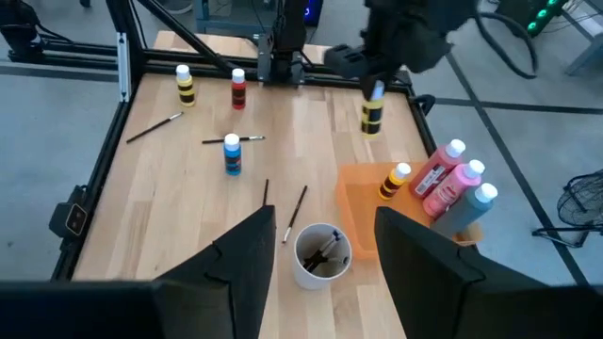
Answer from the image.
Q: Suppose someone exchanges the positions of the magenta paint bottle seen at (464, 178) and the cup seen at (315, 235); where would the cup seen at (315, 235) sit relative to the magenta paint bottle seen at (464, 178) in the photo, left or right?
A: Right
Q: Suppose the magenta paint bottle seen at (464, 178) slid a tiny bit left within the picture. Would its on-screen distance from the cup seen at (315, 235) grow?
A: No
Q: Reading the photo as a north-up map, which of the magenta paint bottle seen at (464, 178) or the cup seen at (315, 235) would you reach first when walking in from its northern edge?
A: The magenta paint bottle
